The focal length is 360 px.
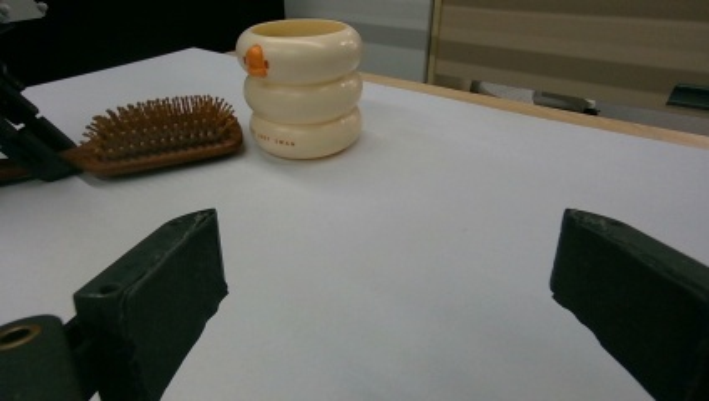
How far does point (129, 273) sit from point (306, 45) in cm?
23.9

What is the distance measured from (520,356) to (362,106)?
32.3 centimetres

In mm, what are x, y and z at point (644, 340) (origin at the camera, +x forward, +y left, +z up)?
(71, -58, -27)

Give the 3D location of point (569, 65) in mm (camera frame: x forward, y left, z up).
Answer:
(1232, -741, 464)

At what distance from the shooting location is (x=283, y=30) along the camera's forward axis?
0.324 metres

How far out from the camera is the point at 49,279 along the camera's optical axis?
21.3 centimetres

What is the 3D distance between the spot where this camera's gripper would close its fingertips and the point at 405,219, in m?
0.145

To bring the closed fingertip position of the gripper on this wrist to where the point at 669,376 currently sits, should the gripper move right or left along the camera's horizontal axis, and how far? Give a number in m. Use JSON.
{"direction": "right", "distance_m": 0.050}

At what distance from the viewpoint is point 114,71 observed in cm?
54.9

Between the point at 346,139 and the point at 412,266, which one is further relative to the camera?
the point at 346,139

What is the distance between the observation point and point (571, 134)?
1.169 feet

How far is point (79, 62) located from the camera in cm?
121.0

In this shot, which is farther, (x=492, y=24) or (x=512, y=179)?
(x=492, y=24)

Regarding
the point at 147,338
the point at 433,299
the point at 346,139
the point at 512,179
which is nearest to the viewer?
the point at 147,338

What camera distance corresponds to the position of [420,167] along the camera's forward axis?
31.1cm

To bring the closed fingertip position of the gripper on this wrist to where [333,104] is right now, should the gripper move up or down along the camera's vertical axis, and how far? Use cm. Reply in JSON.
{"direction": "up", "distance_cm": 8.7}

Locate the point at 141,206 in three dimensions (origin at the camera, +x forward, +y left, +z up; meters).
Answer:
(0.272, 0.159, -0.004)

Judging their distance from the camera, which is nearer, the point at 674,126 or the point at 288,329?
the point at 288,329

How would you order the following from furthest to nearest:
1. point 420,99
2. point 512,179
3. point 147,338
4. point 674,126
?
point 674,126
point 420,99
point 512,179
point 147,338

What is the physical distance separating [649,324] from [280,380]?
0.142m

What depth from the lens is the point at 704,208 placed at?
25.8cm

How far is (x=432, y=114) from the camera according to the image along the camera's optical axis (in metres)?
0.403

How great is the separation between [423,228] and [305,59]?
15.0 cm

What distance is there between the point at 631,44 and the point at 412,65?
727 millimetres

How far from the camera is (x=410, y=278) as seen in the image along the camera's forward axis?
21.1 cm

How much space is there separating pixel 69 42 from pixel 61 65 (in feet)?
0.265

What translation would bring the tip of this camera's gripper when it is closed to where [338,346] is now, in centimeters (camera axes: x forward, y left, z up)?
(6.4, 1.6, -6.3)
